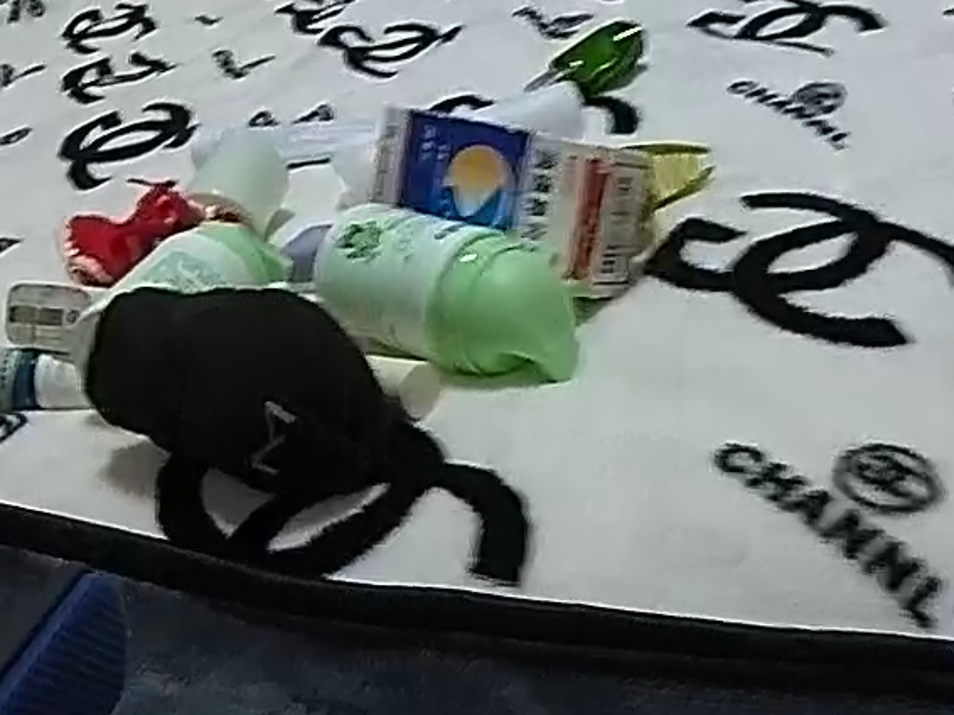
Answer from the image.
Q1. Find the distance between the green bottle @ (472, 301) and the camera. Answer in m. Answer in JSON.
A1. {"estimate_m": 0.321}

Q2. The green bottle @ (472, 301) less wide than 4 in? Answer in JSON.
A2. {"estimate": true}

